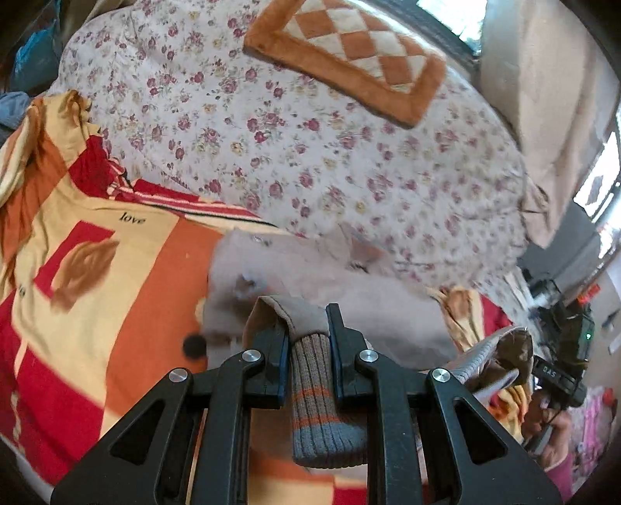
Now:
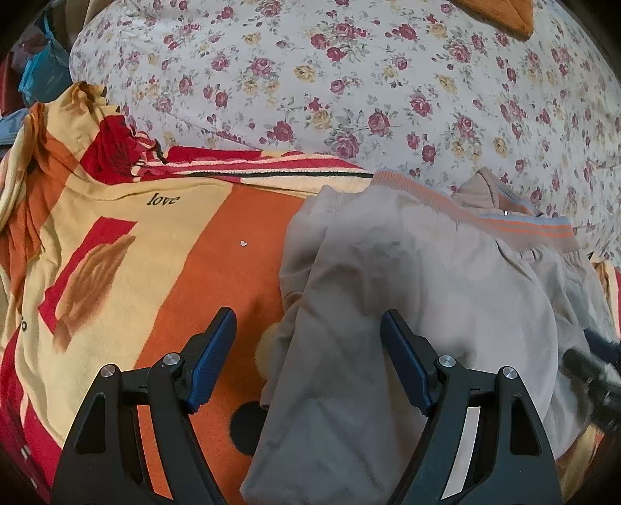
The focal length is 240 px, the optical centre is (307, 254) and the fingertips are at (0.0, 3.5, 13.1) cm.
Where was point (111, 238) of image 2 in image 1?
[96, 239]
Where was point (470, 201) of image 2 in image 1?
[329, 243]
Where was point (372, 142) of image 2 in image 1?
[269, 201]
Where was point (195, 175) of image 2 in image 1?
[154, 206]
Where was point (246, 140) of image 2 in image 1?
[190, 187]
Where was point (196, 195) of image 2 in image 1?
[155, 220]
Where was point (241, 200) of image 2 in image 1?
[185, 228]
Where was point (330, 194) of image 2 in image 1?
[237, 233]
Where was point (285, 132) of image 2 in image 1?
[216, 187]
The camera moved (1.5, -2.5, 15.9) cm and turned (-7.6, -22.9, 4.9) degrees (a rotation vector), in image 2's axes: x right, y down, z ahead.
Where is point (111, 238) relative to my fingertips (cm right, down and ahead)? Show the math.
In image 1: (96, 239)
Lens distortion: too large to triangulate
Depth by eye ≈ 19.4 cm
Right of the camera ≈ -21.1 cm
Down from the camera ≈ -1.7 cm
From the fingertips = (right, down, depth) − fingertips = (-21.1, -1.7, 19.4) − (0.0, 3.5, 13.1) = (-21.1, -5.2, 6.3) cm
Between the fingers? no
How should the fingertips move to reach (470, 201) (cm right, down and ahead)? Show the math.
In image 1: (329, 243)
Lens distortion: too large to triangulate
Depth by eye ≈ 22.1 cm
Right of the camera ≈ 18.5 cm
Down from the camera ≈ -6.0 cm
From the fingertips = (right, down, depth) − fingertips = (18.5, -6.0, 22.1) − (0.0, 3.5, 13.1) = (18.5, -9.5, 9.0) cm
Between the fingers? no
